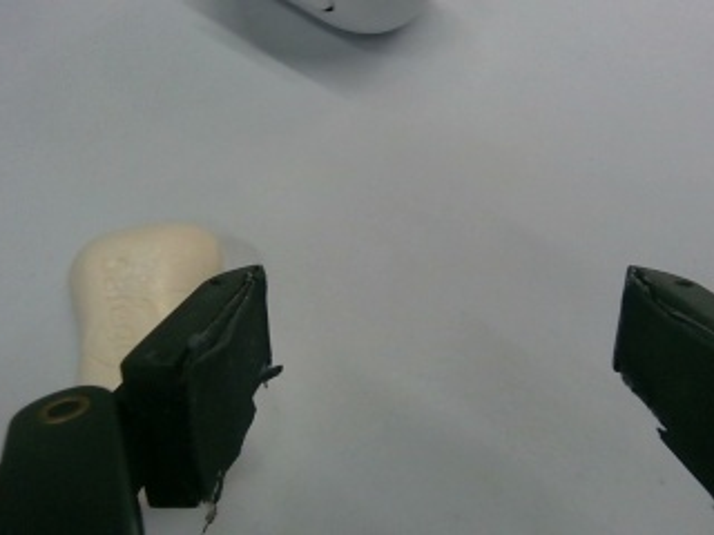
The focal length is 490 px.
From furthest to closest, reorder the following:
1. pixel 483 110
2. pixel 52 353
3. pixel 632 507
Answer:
pixel 483 110 > pixel 52 353 > pixel 632 507

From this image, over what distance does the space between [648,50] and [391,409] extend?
0.24 metres

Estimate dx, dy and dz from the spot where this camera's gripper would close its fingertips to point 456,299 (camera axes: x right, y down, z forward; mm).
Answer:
(21, 7, 83)

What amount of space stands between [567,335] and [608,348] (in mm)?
17

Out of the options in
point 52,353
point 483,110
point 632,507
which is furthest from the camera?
point 483,110

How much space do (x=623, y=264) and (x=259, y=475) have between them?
0.17m

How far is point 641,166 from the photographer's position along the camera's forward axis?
22.3 centimetres

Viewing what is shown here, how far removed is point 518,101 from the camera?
0.24 m

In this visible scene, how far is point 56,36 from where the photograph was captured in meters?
0.26

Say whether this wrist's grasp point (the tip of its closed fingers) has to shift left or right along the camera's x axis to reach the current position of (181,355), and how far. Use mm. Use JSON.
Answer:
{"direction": "left", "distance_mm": 43}

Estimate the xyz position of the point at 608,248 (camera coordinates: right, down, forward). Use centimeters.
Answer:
(11.1, -0.8, 20.4)

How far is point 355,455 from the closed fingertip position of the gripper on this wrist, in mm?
86

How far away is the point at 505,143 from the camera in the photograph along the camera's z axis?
0.23 metres

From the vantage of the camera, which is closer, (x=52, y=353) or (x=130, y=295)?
(x=130, y=295)

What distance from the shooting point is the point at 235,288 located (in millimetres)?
87

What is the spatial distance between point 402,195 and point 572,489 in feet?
0.44

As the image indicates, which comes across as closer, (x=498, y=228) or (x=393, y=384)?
(x=393, y=384)

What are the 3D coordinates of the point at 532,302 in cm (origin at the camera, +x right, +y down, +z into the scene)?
(7.2, 1.4, 19.4)

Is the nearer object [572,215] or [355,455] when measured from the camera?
[355,455]

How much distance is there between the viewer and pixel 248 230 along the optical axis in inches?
8.22

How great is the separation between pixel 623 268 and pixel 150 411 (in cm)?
19.6

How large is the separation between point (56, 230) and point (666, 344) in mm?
221

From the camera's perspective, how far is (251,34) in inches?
10.22

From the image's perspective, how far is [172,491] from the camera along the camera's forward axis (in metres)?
0.07

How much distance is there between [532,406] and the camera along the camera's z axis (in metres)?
0.18

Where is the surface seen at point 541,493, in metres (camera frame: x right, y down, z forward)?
(0.064, 0.079, 0.164)

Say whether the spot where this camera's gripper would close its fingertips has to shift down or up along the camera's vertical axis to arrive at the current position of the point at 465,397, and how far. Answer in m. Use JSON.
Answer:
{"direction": "down", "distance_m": 0.042}
